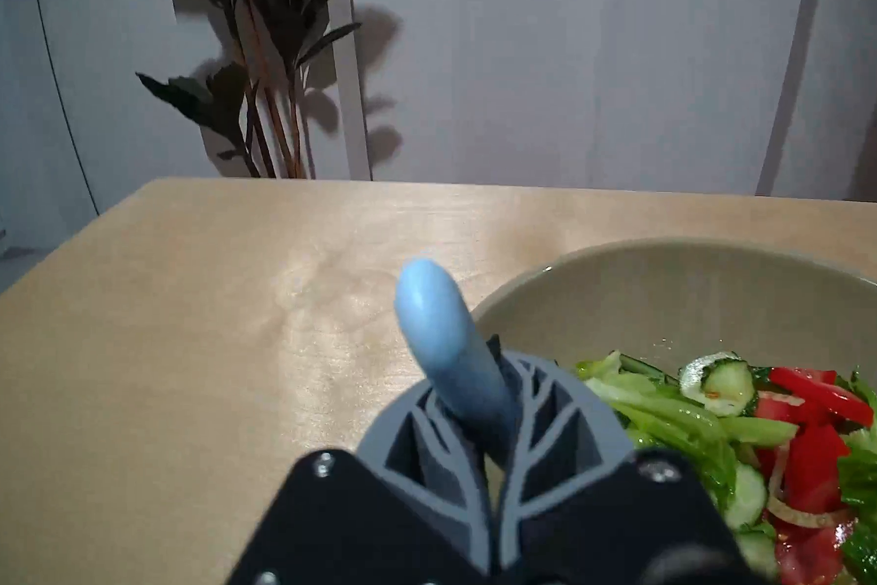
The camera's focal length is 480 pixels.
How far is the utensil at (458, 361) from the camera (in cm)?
9.2
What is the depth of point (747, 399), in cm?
17.7
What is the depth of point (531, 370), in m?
0.114
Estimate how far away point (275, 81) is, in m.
1.331
